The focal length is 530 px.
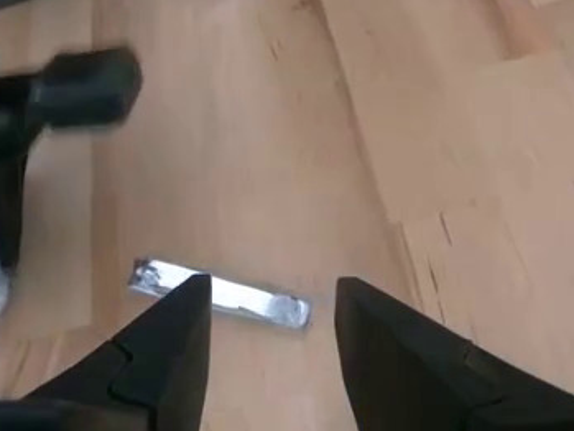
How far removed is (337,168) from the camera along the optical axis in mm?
246

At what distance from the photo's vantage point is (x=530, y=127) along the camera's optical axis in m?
0.236

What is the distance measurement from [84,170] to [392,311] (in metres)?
0.228

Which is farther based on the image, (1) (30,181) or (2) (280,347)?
(1) (30,181)

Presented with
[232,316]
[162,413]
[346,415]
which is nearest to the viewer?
[162,413]

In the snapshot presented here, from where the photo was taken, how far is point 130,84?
0.676ft

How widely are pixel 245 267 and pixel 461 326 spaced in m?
0.089

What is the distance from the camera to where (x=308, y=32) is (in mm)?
284

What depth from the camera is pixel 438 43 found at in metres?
0.264

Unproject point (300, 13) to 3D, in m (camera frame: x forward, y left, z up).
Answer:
(0.291, -0.007, 0.110)

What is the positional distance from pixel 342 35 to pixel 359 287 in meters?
0.207

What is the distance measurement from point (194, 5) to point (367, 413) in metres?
0.280

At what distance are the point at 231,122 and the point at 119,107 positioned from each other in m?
0.080

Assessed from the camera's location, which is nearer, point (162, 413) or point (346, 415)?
point (162, 413)

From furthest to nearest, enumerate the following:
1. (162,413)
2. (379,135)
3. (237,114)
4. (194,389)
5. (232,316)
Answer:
1. (237,114)
2. (379,135)
3. (232,316)
4. (194,389)
5. (162,413)

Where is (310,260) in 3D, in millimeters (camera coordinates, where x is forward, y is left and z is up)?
(230, -9, -19)

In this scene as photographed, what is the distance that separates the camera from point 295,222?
239mm

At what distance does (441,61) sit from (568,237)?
0.099 meters

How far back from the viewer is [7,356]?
239 mm

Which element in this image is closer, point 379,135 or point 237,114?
point 379,135

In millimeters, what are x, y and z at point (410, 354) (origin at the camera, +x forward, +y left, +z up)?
(74, -16, -19)

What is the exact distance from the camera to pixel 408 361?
7.4 centimetres

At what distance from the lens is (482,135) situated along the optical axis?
23.9 centimetres
